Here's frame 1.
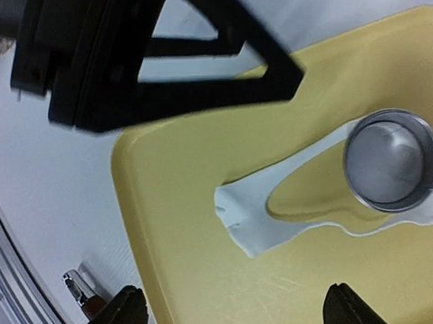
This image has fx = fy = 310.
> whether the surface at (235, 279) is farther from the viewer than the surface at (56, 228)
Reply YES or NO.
NO.
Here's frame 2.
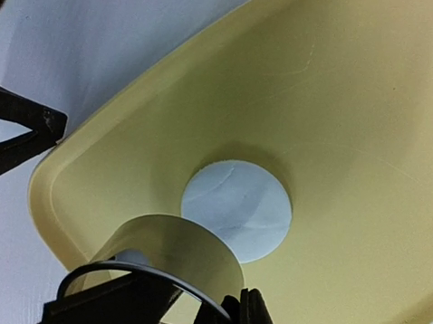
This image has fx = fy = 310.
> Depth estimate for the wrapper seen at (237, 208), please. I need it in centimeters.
Approximately 15.4cm.
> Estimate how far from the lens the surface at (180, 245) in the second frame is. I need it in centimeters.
Depth: 9.1cm.
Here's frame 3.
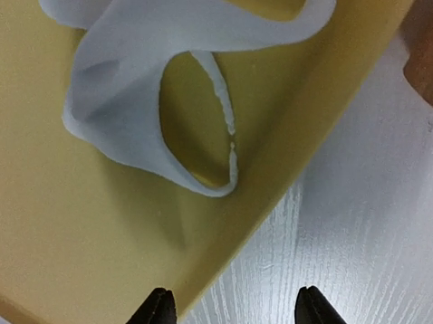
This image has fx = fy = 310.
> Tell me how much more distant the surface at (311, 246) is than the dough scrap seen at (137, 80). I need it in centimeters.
The surface at (311, 246) is 2.9cm farther back.
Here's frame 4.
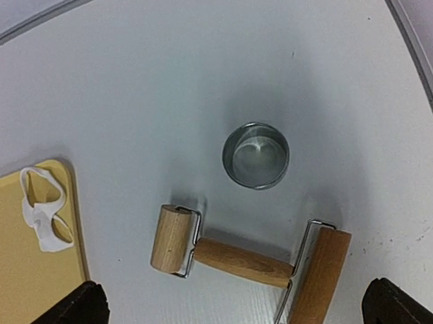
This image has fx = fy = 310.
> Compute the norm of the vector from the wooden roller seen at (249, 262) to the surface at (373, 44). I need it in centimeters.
Roughly 26.8cm.
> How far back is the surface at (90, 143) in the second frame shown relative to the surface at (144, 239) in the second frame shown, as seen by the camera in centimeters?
About 6.5cm.
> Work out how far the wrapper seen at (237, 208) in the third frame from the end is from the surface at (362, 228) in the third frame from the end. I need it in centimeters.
Close to 6.8cm.
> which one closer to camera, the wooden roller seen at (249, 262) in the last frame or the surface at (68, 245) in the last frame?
I'd say the wooden roller seen at (249, 262) in the last frame.
